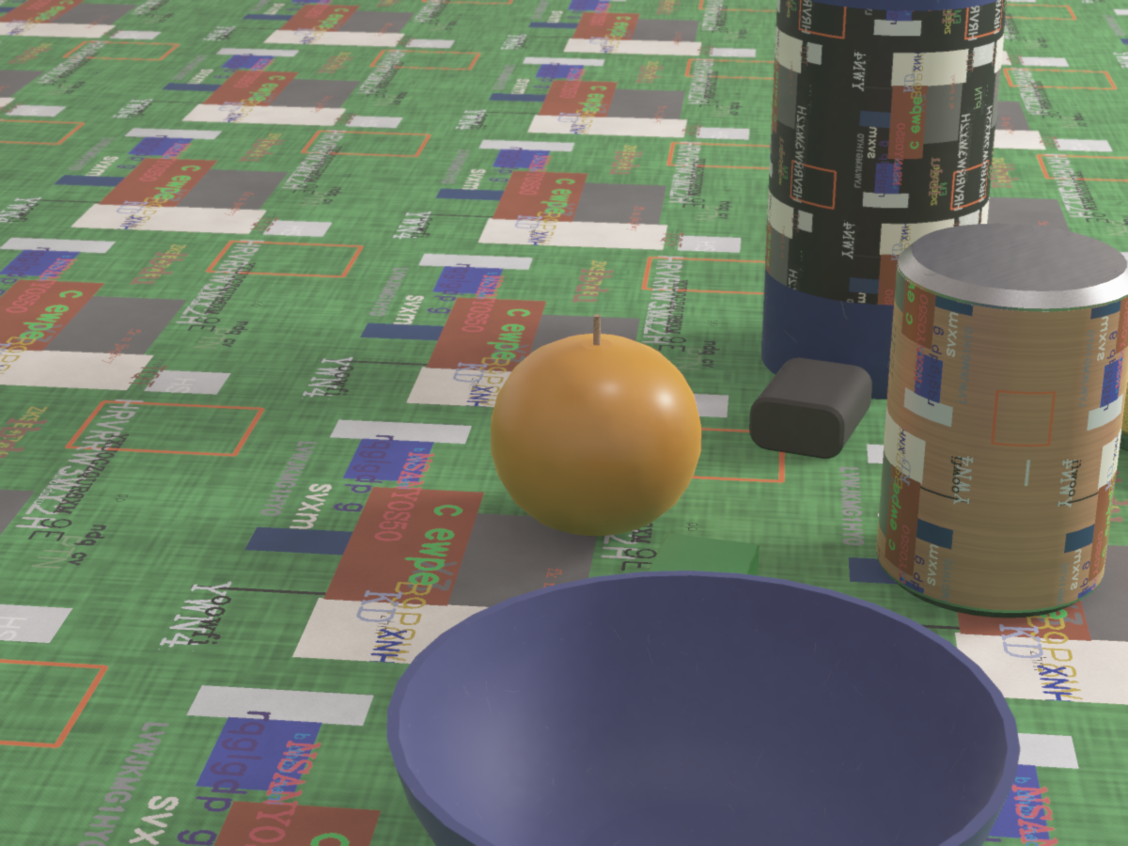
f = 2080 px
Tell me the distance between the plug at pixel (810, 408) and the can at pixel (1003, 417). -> 14.3 centimeters.
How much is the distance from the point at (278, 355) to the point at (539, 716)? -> 34.2 centimeters.
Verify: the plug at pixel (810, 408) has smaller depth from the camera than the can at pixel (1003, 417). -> No.
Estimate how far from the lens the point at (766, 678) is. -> 57.4 centimeters.
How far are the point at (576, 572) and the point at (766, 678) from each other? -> 12.7 centimeters.
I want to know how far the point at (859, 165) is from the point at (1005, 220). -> 27.5 centimeters.
